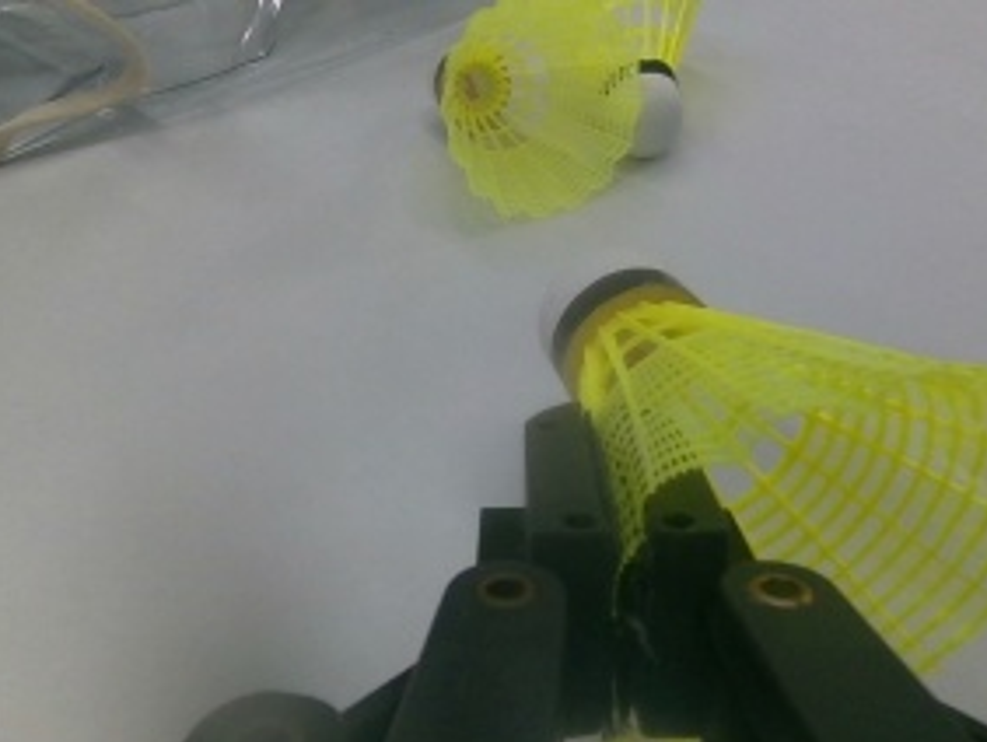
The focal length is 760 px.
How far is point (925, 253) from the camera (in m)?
0.218
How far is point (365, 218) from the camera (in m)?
0.242
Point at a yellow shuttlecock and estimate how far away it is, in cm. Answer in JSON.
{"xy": [537, 78], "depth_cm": 25.5}
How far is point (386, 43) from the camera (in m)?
0.328
